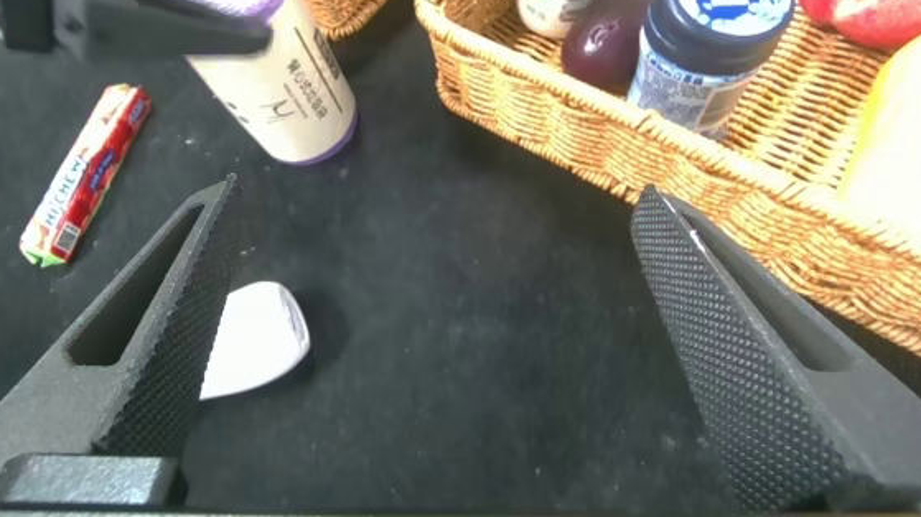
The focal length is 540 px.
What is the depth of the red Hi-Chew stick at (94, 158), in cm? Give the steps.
Real size ≈ 13.3 cm
Endpoints: (36, 264), (134, 87)
Size in the image = √((134 - 36)² + (264 - 87)²) = 202 px
Depth = focal length × real size / size in the image = 540 × 13.3 / 202 = 35.6 cm
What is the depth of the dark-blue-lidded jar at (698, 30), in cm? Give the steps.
Real size ≈ 4.7 cm
Endpoints: (649, 9), (767, 59)
Size in the image = √((767 - 649)² + (59 - 9)²) = 128 px
Depth = focal length × real size / size in the image = 540 × 4.7 / 128 = 19.8 cm
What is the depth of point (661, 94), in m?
0.227
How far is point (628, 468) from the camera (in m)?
0.218
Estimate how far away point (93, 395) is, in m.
0.073
